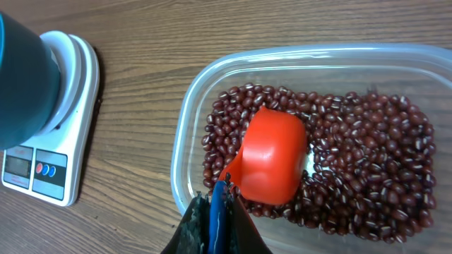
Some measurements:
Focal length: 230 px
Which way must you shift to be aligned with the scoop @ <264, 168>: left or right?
Right.
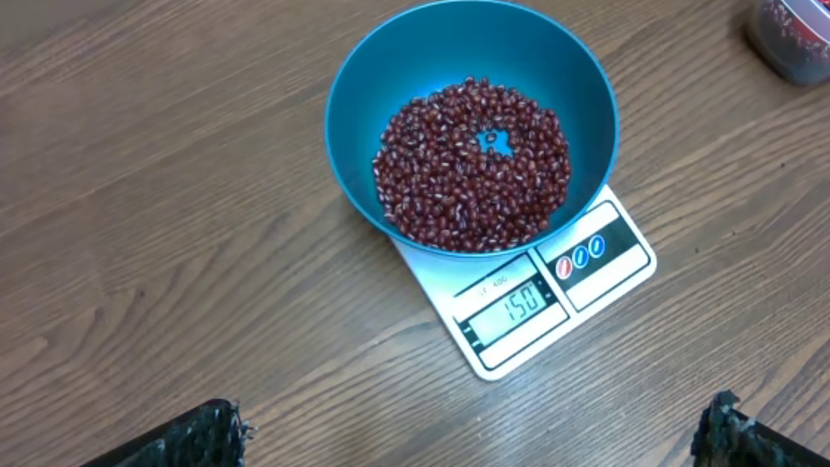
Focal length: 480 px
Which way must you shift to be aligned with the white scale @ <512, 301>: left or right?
Right.
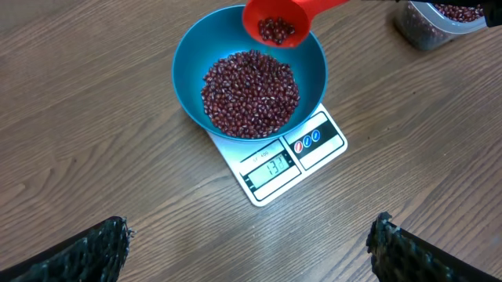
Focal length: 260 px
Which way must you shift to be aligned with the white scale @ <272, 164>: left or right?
Right.
